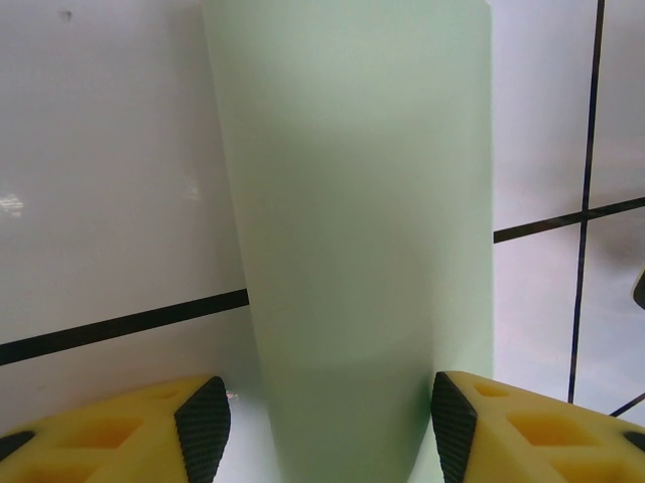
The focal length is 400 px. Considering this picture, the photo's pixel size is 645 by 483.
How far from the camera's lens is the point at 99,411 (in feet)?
0.231

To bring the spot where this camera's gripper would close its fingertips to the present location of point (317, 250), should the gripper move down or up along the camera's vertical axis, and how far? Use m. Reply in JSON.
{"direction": "up", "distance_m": 0.033}

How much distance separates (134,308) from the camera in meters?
0.081

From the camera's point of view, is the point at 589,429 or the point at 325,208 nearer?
the point at 589,429

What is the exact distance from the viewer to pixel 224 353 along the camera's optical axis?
91 millimetres

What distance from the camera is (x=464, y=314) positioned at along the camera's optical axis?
0.120 metres

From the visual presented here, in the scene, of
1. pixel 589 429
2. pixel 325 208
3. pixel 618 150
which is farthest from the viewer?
pixel 618 150

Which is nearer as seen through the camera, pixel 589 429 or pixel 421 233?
pixel 589 429

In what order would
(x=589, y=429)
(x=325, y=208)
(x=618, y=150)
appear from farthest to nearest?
(x=618, y=150), (x=325, y=208), (x=589, y=429)

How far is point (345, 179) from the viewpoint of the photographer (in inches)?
3.58

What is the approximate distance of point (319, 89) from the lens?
0.085 metres

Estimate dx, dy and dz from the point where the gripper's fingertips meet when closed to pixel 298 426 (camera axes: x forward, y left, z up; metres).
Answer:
(0.004, 0.007, -0.011)

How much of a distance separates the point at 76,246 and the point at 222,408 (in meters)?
0.049

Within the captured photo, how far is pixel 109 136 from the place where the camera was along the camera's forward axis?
74mm

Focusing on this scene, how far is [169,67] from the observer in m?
0.076

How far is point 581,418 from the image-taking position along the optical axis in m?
0.067

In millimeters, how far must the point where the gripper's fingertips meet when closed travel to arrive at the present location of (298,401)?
8

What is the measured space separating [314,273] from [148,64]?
54 mm

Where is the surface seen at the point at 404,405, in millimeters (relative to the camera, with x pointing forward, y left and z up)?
(104, -22, -42)

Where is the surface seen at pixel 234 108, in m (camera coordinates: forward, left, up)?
(0.081, 0.017, 0.028)

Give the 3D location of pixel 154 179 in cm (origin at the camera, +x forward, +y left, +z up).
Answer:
(7.8, 3.3, 1.3)

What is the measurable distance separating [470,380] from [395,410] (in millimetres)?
28

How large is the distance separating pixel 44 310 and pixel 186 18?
6.2cm

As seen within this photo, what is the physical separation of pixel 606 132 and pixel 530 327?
0.077 m

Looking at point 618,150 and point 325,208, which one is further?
point 618,150

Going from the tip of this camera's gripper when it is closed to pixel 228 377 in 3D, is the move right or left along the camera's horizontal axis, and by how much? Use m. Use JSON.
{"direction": "left", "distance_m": 0.023}
